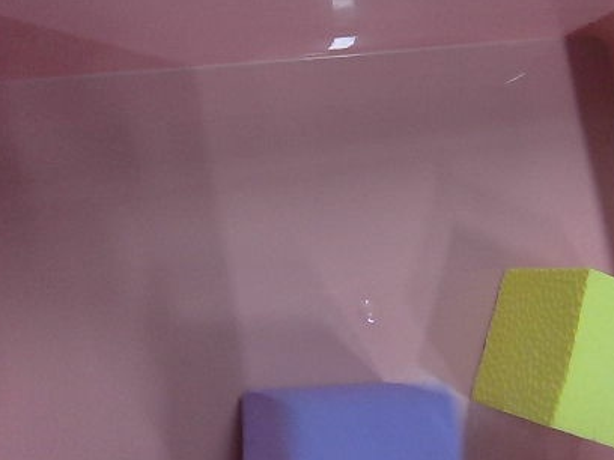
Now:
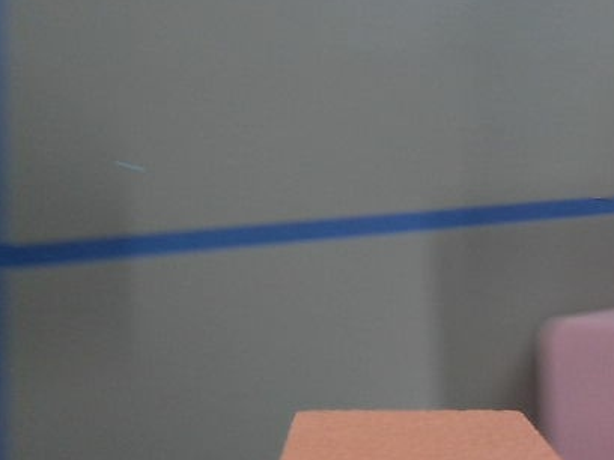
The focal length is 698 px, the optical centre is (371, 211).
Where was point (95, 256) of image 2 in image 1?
out of view
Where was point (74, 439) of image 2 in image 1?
out of view
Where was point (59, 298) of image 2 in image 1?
out of view
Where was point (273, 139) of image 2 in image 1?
out of view
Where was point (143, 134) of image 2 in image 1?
out of view
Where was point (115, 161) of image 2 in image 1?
out of view
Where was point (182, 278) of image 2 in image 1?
out of view
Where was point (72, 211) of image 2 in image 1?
out of view
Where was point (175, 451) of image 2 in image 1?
out of view
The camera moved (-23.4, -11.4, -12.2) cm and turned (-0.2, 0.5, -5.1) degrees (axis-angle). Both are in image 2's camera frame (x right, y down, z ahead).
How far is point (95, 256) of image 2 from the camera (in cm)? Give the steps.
Match in image 1: out of view, so can't triangulate
Estimated depth ≈ 30.0 cm
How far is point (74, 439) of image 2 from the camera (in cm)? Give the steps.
Match in image 1: out of view, so can't triangulate
Estimated depth ≈ 29.4 cm
